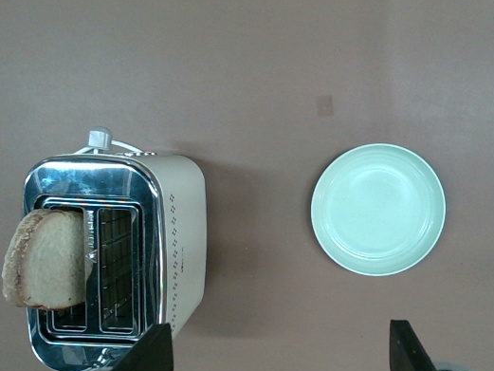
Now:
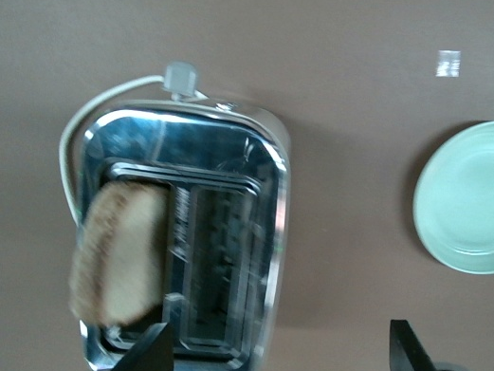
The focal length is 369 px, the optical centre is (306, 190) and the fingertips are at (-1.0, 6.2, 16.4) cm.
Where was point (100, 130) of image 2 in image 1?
[33, 175]
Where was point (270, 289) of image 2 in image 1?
[158, 282]
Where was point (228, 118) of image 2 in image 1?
[115, 159]
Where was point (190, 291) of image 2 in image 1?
[102, 287]
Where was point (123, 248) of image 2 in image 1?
[42, 251]
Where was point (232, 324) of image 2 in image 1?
[135, 313]
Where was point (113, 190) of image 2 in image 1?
[35, 212]
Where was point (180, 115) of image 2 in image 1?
[85, 160]
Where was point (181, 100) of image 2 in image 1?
[99, 152]
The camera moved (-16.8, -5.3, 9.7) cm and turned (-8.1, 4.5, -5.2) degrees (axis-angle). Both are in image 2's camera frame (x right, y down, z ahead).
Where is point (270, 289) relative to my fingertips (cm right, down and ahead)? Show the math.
Match in image 1: (158, 282)
Lens distortion: small
With the camera's turn undone = (158, 282) rotated by (8.1, -4.5, 5.2) degrees = (121, 215)
Parallax in x = 121 - 270 = -149 px
Pixels from centre = 121 - 306 = -185 px
Depth = (focal length * move right - pixels from centre * move ahead) / parallax = (369 * (-16.8) - (-185) * 9.7) / (-149) = (-6199.2 - (-1794.5)) / (-149) = -4404.7 / (-149) = 29.6 cm
Right of the camera = (x - centre x) * depth / focal length = (270 - 306) * 29.6 / 369 = -2.9 cm
Down from the camera = (y - centre y) * depth / focal length = (289 - 190) * 29.6 / 369 = 7.9 cm
Offset = (right, down, depth) - fingertips = (-2.9, 7.9, 29.6) - (-1.0, 6.2, 16.4) = (-1.9, 1.7, 13.2) cm
Between the fingers? no
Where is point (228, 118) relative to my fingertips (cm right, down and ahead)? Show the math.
Match in image 1: (115, 159)
Lens distortion: small
With the camera's turn undone = (115, 159) rotated by (8.1, -4.5, 5.2) degrees = (77, 83)
Parallax in x = 77 - 228 = -151 px
Pixels from centre = 77 - 306 = -229 px
Depth = (focal length * move right - pixels from centre * move ahead) / parallax = (369 * (-16.8) - (-229) * 9.7) / (-151) = (-6199.2 - (-2221.3)) / (-151) = -3977.9 / (-151) = 26.3 cm
Right of the camera = (x - centre x) * depth / focal length = (228 - 306) * 26.3 / 369 = -5.6 cm
Down from the camera = (y - centre y) * depth / focal length = (118 - 190) * 26.3 / 369 = -5.1 cm
Offset = (right, down, depth) - fingertips = (-5.6, -5.1, 26.3) - (-1.0, 6.2, 16.4) = (-4.6, -11.3, 9.9) cm
Between the fingers? no
